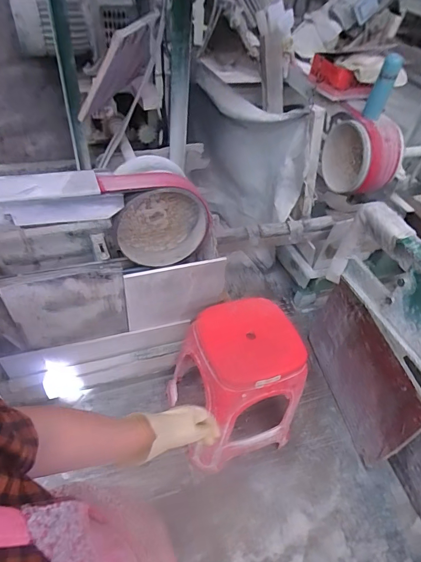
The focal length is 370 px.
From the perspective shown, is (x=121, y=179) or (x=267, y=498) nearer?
(x=121, y=179)

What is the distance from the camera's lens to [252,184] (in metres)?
2.10

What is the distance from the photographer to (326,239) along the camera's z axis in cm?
171.7

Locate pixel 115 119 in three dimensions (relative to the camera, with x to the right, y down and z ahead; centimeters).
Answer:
(-37.5, -61.9, 156.0)

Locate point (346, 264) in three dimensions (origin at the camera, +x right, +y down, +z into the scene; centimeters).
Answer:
(45.9, -4.6, 127.0)

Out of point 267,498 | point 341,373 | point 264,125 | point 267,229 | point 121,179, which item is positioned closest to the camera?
point 121,179

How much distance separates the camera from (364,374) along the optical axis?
130.4 centimetres

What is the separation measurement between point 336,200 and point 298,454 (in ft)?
5.83

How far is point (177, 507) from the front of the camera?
44.01 inches

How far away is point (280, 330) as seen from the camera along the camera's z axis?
1078 millimetres

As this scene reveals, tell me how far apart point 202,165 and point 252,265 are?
0.58 metres

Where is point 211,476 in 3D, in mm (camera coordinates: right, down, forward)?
(3, 680, 1203)

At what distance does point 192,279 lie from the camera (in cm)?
114.4

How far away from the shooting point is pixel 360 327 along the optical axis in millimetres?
1316

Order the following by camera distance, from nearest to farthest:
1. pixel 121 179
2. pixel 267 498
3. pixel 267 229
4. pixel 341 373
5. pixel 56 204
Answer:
pixel 56 204 < pixel 121 179 < pixel 267 498 < pixel 341 373 < pixel 267 229

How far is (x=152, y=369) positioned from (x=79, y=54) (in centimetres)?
120.7

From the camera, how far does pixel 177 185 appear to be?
40.93 inches

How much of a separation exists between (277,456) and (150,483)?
1.516 feet

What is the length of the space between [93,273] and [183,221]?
354 mm

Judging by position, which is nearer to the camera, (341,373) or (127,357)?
(127,357)

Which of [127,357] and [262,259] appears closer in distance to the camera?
[127,357]

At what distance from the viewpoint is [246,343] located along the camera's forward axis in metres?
1.07

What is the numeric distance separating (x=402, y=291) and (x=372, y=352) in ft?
1.00
